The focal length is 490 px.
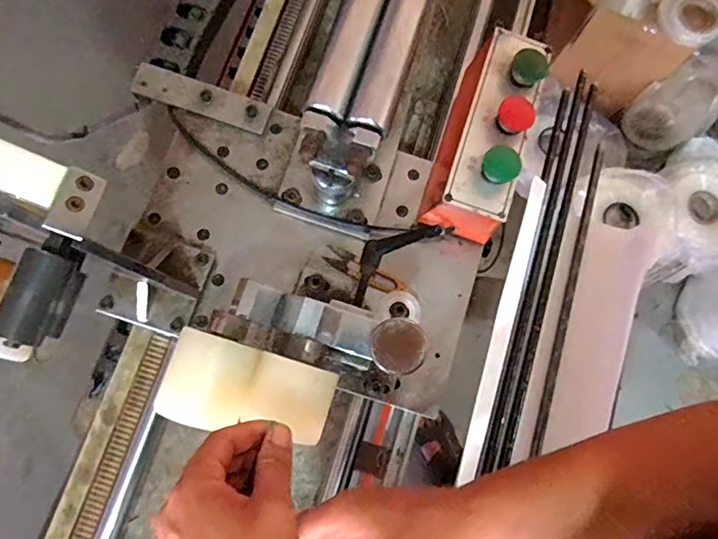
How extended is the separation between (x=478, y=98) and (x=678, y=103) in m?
1.192

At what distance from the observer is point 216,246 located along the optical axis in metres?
0.586

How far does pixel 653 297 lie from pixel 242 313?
4.621 ft

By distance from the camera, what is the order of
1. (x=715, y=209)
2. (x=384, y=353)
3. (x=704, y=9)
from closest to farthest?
(x=384, y=353) → (x=704, y=9) → (x=715, y=209)

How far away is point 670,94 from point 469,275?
118.1cm

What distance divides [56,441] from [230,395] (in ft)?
3.863

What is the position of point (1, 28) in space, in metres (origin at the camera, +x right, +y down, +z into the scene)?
(-1.054, -0.711, 1.457)

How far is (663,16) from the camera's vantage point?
1.210m

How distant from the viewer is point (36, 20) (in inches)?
58.99

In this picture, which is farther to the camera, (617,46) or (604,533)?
(617,46)

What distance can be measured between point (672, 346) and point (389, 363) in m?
1.442

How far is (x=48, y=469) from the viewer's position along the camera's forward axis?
1.272 m

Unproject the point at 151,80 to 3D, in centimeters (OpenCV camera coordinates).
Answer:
(-25.4, -23.0, 60.4)

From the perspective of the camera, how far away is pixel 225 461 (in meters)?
0.324

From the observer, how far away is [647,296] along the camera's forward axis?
1.460m

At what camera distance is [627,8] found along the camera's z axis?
1.308 m

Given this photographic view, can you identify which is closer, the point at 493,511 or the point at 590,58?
the point at 493,511

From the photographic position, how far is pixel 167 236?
1.898ft

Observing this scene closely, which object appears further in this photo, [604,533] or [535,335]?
[535,335]

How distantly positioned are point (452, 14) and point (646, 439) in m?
0.675

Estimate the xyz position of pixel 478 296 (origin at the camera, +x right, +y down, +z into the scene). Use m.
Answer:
(0.189, 0.043, 0.782)

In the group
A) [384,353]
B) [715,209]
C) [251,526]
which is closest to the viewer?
[251,526]

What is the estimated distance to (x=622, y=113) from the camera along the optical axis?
1.540 m
